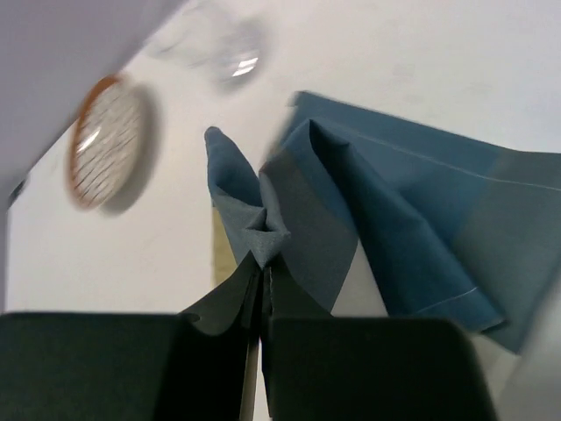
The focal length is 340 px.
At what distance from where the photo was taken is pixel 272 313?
77 millimetres

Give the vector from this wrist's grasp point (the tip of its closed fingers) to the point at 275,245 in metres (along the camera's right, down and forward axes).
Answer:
(0.005, -0.006, -0.028)

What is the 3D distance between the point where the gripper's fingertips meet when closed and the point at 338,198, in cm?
9.5

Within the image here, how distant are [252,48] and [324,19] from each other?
0.310 ft

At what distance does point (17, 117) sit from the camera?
0.645 meters

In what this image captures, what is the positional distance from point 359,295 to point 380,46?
0.212m

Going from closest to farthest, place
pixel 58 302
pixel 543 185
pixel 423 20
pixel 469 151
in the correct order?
1. pixel 543 185
2. pixel 469 151
3. pixel 423 20
4. pixel 58 302

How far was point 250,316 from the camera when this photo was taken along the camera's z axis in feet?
0.258

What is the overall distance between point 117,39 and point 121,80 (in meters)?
0.075

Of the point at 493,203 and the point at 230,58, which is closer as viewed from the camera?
the point at 493,203

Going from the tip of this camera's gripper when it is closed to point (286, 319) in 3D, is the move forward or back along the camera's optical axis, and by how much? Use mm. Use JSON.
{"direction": "back", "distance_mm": 115}

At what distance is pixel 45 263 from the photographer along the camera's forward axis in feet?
2.182

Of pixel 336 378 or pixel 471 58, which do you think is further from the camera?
pixel 471 58

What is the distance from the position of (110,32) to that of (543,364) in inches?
25.41

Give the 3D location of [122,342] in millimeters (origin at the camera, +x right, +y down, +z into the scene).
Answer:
(-15, 12, 32)

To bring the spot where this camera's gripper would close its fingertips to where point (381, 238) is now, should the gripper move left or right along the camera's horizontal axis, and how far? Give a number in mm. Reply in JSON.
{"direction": "right", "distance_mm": 77}

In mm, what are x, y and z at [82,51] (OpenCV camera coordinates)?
(-317, -263, 543)

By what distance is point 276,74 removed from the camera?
1.198 ft

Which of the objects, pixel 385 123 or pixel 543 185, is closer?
pixel 543 185

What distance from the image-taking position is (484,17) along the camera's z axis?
24.7 centimetres

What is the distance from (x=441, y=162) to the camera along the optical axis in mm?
248

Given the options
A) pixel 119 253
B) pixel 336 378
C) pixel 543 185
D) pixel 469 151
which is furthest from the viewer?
pixel 119 253

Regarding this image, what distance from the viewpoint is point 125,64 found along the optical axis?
1.904 ft

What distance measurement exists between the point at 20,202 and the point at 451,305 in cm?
93.5

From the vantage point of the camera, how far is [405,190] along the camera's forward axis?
0.258 m

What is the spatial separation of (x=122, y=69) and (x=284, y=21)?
35.3 cm

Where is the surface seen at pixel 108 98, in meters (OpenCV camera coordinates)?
(-0.279, -0.189, 0.551)
